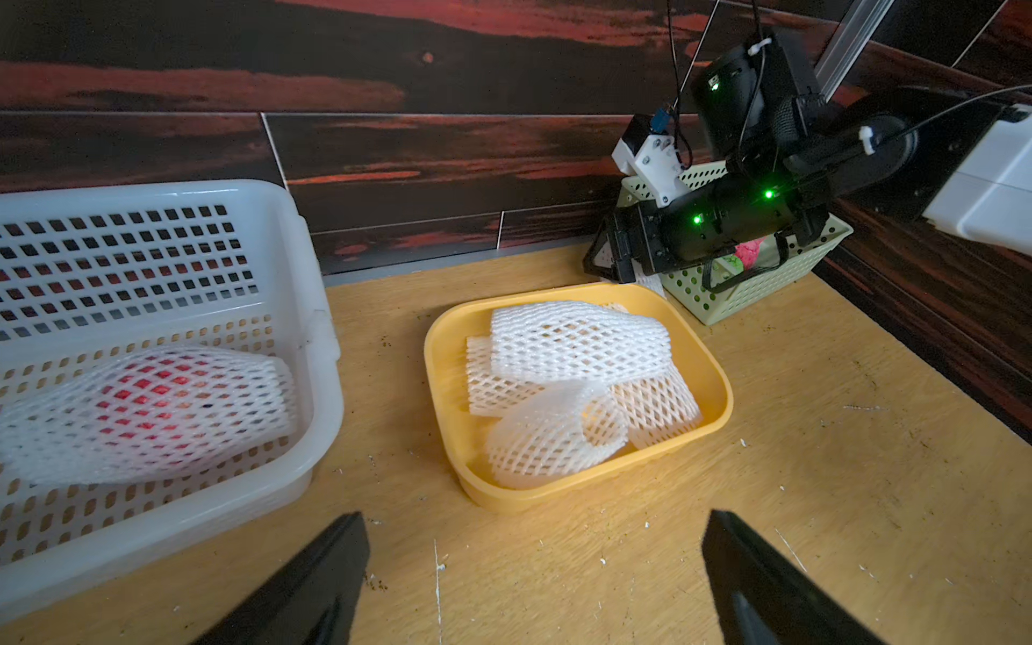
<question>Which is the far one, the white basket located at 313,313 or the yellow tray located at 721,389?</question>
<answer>the yellow tray</answer>
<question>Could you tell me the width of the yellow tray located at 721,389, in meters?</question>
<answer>0.164 meters</answer>
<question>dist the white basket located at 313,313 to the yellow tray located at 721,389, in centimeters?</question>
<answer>31.5 centimeters</answer>
